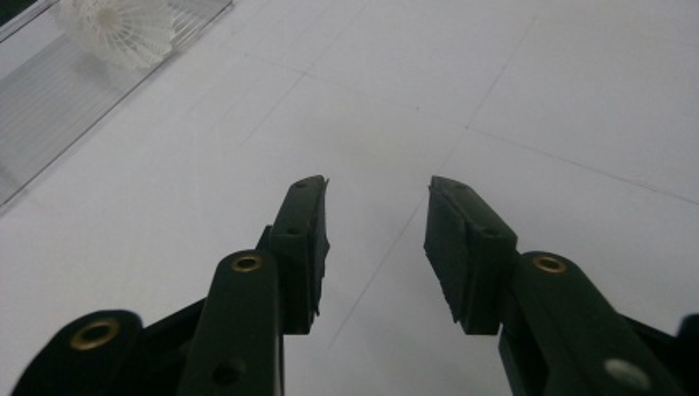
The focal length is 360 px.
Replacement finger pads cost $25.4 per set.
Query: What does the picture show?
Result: An open black gripper points at a white surface marked with thin lines, with a clear plastic container holding a white shuttlecock in the top left corner.
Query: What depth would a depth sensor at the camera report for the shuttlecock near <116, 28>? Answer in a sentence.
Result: That's 29 cm.
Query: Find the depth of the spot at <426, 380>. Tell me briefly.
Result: 14 cm, roughly.
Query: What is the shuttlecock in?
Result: A clear plastic container
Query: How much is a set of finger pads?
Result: $25.4
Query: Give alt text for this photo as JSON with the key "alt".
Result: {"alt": "Open black gripper above a white surface, with a white shuttlecock in a clear container at the top left"}
